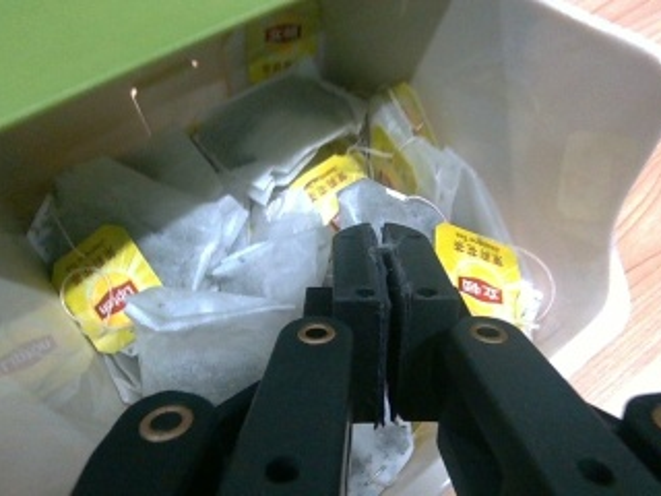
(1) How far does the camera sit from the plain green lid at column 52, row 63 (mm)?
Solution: 78 mm
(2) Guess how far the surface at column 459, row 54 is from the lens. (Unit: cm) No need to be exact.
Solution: 12 cm
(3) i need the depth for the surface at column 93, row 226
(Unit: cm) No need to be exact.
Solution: 13 cm
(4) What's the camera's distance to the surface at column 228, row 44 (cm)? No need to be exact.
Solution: 15 cm
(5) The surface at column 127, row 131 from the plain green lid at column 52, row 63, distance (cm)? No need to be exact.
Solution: 7 cm
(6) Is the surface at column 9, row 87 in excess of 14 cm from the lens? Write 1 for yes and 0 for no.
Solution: 0
